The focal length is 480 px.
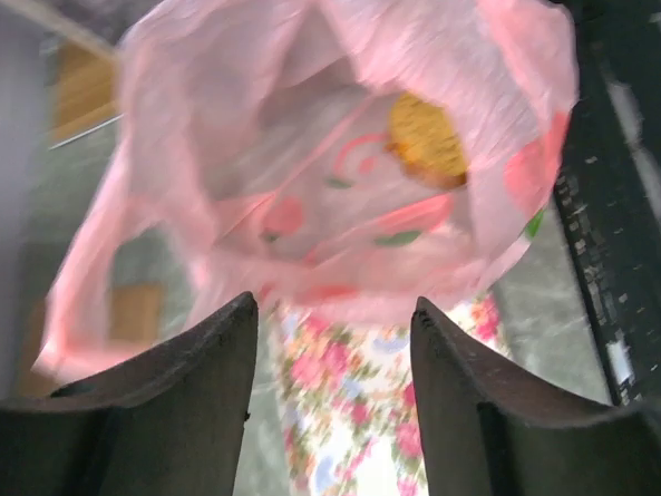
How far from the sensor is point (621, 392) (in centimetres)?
34.4

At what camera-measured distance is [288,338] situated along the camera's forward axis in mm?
484

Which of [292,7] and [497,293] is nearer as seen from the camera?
[292,7]

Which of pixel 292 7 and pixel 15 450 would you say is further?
pixel 292 7

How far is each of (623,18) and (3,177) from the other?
31.73 inches

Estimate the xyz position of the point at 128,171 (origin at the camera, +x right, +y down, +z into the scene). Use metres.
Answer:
(-0.125, -0.048, 0.305)

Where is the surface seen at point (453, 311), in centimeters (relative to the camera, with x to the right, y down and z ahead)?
(10.7, 5.5, 41.4)

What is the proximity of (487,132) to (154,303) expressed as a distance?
429 mm

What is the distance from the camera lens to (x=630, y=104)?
38.6cm

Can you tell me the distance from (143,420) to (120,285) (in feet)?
1.911

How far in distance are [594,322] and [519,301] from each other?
5.8 cm

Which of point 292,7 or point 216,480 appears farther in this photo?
point 292,7

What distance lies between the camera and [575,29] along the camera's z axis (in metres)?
0.422

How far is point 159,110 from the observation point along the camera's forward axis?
0.319 meters

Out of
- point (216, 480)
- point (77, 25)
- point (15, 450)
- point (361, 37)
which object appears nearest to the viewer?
point (15, 450)

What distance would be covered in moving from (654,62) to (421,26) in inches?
8.91

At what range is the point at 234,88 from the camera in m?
0.371

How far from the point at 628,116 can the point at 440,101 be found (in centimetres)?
18.5

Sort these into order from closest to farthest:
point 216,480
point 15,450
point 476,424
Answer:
point 15,450 → point 476,424 → point 216,480

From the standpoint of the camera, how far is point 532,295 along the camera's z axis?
1.278 feet

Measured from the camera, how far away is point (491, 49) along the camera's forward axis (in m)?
0.279

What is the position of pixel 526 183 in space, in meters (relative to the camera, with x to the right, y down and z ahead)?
(0.122, -0.040, 0.292)

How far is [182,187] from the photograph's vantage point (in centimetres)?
36.0
